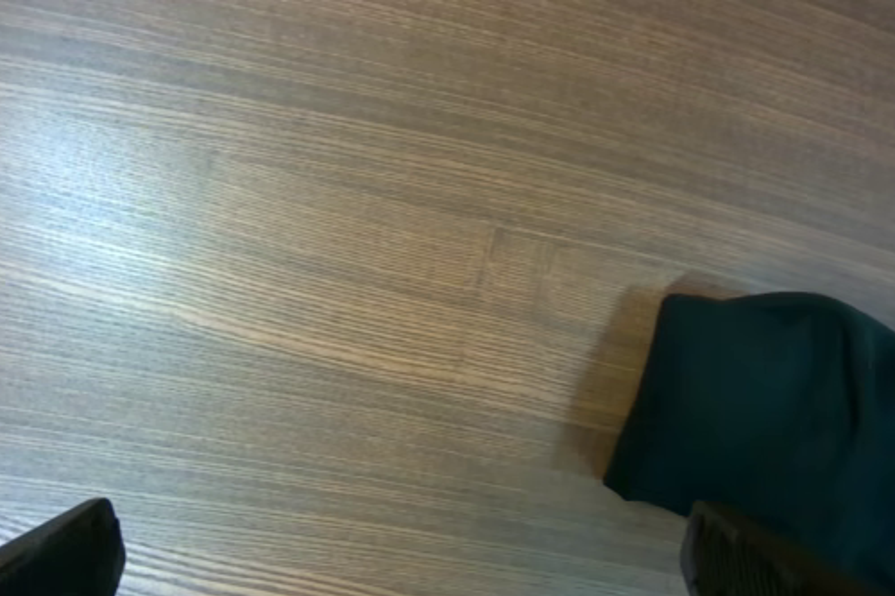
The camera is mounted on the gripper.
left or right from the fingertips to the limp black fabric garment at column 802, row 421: right
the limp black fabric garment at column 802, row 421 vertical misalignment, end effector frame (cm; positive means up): -13.2
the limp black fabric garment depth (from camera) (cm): 34.5
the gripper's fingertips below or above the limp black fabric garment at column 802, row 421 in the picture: below
